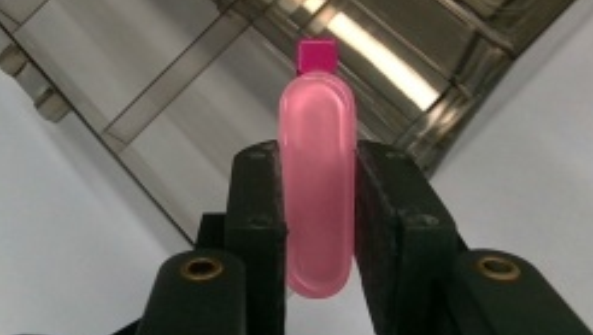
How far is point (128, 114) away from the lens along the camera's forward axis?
0.22 metres

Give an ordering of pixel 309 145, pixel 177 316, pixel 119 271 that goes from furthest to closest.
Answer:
pixel 119 271 → pixel 309 145 → pixel 177 316

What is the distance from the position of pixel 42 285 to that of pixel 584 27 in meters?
0.24

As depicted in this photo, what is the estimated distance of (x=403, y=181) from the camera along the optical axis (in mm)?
87

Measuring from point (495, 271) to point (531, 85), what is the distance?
161 mm

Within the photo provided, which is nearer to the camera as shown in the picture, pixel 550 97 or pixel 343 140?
pixel 343 140

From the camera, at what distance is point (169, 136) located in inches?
8.62

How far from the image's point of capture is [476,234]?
19.9cm

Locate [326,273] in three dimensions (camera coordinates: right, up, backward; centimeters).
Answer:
(0.6, -2.0, -10.0)

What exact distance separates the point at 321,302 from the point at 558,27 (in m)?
0.15

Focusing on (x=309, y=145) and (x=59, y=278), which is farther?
(x=59, y=278)

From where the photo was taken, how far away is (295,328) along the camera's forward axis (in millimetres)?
195

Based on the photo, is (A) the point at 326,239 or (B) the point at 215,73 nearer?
(A) the point at 326,239

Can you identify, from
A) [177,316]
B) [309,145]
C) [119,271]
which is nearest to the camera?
[177,316]

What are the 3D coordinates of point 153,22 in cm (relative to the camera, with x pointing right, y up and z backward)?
(-6.5, 6.6, -23.5)

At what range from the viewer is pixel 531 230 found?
19.8 centimetres

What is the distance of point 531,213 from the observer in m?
0.20

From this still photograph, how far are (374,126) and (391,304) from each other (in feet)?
0.46

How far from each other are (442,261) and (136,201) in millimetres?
162

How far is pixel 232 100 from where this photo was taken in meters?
0.22

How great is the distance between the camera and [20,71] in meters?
0.18

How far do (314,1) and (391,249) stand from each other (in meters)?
0.18

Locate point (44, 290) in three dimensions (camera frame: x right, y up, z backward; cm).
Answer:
(-10.1, -4.9, -20.6)
